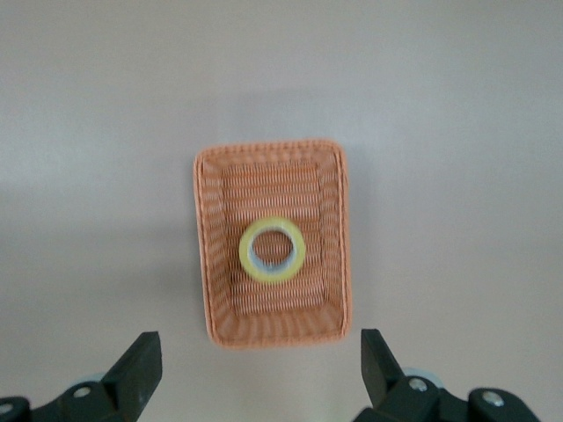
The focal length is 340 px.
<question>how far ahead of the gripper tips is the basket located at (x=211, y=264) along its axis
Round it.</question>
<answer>About 40 centimeters, forward only.</answer>
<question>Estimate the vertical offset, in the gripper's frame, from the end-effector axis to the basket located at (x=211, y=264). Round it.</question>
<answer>Go 7 centimeters down.</answer>
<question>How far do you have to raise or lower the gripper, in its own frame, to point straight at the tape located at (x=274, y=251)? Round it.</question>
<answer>It's 6 centimeters down in the gripper's frame.</answer>
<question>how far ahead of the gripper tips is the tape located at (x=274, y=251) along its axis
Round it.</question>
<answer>About 44 centimeters, forward only.</answer>
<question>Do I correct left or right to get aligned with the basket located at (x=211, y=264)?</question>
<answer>From what I can see, left.</answer>
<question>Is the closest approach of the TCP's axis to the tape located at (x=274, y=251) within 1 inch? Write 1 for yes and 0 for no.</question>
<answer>0</answer>
